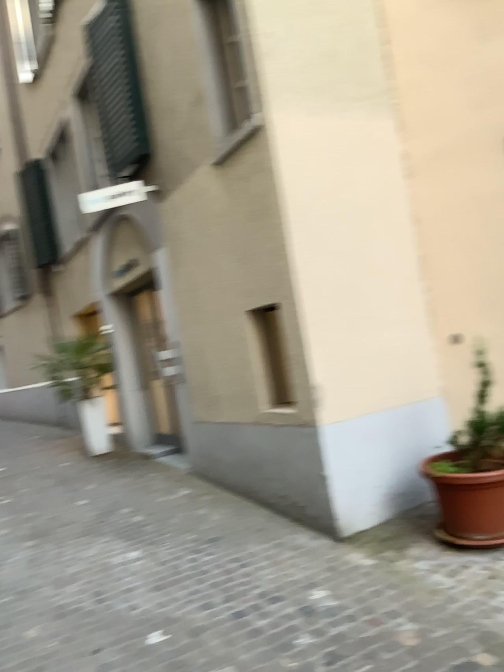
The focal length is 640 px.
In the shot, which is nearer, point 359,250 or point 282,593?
point 282,593

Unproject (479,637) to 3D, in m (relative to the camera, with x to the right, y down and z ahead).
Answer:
(0.96, 1.27, 2.64)

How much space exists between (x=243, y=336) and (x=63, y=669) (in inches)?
99.0

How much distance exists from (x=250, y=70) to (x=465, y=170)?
1.52m

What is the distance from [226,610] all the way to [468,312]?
2416mm

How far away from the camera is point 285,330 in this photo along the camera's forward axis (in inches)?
165

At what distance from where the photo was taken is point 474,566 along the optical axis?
3.27 metres

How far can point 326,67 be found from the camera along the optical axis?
14.1 feet

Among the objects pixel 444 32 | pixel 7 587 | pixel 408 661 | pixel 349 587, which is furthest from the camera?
pixel 444 32

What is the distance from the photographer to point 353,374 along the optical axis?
13.6ft

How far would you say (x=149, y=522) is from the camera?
15.5ft

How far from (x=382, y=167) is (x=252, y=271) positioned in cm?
116

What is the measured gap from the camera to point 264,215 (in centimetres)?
417

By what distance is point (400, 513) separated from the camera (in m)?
4.17

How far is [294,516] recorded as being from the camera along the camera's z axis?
440cm

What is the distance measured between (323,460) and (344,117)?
2.29 meters

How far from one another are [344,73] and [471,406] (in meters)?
2.42

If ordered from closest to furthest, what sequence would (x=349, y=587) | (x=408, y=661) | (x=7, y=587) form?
(x=408, y=661) < (x=349, y=587) < (x=7, y=587)

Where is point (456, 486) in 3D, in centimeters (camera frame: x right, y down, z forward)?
(109, 81, 337)

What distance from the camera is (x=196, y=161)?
4.96 m

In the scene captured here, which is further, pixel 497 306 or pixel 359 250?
pixel 359 250

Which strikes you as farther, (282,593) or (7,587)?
(7,587)

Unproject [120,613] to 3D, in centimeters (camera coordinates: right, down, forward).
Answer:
(-69, 145, 330)
